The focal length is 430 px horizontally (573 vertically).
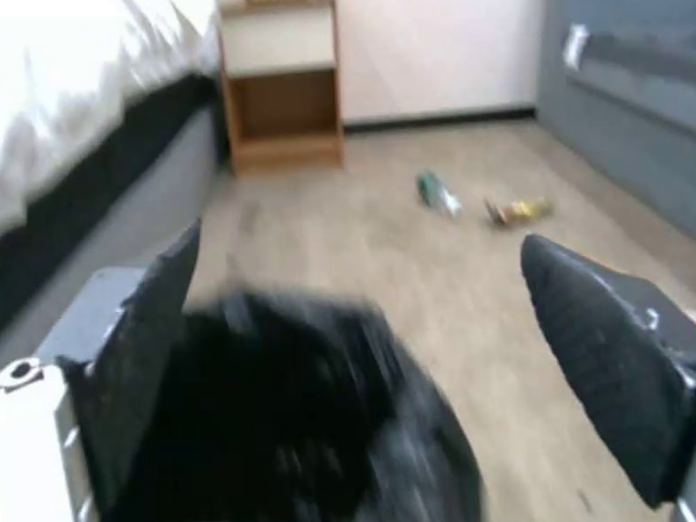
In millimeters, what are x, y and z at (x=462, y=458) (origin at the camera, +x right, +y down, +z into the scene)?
(71, 92, 273)

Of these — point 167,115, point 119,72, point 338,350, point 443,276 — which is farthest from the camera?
point 167,115

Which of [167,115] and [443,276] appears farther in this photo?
[167,115]

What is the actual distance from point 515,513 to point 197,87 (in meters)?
1.309

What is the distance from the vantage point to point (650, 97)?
110.1 centimetres

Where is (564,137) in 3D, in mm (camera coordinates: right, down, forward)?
(784, -337, 1582)

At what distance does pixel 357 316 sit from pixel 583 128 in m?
1.369

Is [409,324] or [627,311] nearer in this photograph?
[627,311]

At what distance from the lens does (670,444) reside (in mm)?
89

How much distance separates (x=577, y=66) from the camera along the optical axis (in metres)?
1.409

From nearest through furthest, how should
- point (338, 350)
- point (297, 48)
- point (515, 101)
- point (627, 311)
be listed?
1. point (627, 311)
2. point (338, 350)
3. point (297, 48)
4. point (515, 101)

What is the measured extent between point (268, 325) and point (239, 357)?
0.035 meters

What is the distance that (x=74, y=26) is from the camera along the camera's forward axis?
2.006 ft

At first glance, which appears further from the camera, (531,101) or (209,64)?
(531,101)

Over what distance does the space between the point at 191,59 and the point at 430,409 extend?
3.608 feet

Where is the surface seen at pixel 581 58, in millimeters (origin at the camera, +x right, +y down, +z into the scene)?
(746, -488, 1393)

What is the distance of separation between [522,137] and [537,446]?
1.251 m

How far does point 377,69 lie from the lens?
175.1 centimetres

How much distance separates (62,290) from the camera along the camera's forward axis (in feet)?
2.087

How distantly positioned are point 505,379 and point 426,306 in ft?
0.676

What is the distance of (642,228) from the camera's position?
1091 mm

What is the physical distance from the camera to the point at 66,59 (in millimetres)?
588

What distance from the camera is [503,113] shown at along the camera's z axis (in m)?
1.831
